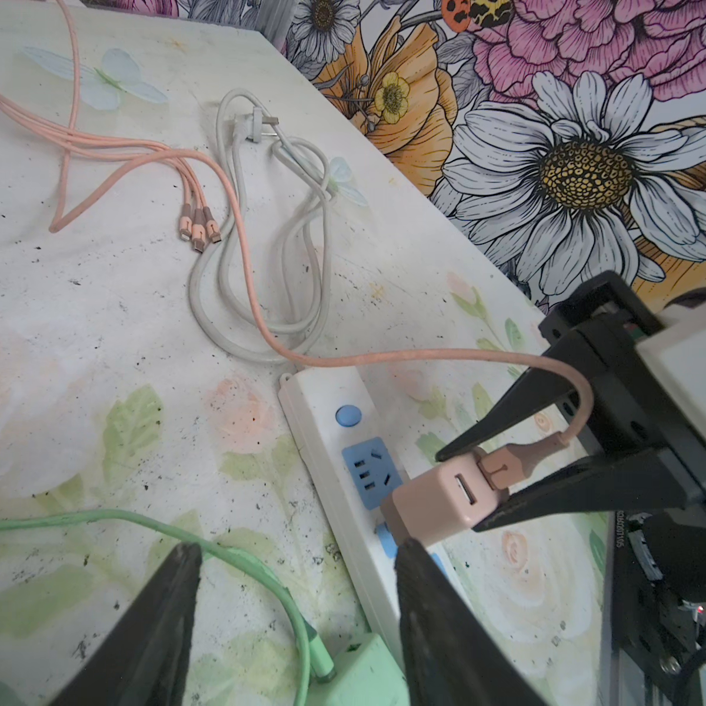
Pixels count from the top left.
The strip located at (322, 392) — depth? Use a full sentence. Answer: Measured from the camera, the strip located at (322, 392) is 9.7 in away.
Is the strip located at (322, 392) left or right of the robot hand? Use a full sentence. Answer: In this image, the strip located at (322, 392) sits on the gripper's right.
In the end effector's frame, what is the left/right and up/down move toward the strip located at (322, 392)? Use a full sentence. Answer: The in-plane displacement from the gripper axis to the strip located at (322, 392) amounts to 0.7 in to the right and 2.0 in down.
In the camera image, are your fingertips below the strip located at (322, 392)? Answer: Yes.
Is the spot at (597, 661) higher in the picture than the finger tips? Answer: No.
